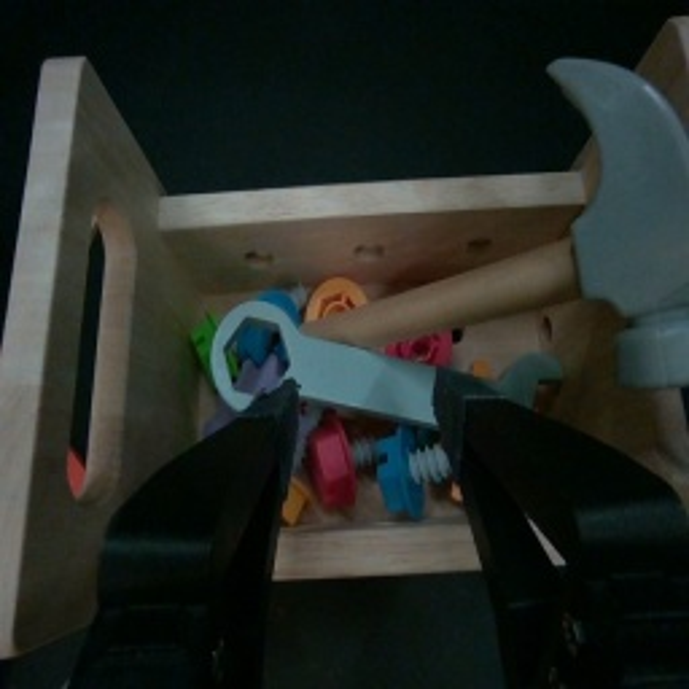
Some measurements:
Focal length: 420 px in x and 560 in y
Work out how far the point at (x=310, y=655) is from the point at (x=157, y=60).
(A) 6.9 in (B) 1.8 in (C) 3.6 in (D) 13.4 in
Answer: (D) 13.4 in
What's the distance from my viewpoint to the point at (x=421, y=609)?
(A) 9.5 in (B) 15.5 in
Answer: (A) 9.5 in
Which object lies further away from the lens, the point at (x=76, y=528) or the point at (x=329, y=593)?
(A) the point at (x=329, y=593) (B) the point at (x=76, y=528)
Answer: (A) the point at (x=329, y=593)
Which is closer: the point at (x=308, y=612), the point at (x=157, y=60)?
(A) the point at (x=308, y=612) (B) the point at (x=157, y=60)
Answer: (A) the point at (x=308, y=612)
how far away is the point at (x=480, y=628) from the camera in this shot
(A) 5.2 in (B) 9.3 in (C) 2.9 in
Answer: (B) 9.3 in
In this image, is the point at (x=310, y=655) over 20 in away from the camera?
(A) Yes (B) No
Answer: (B) No
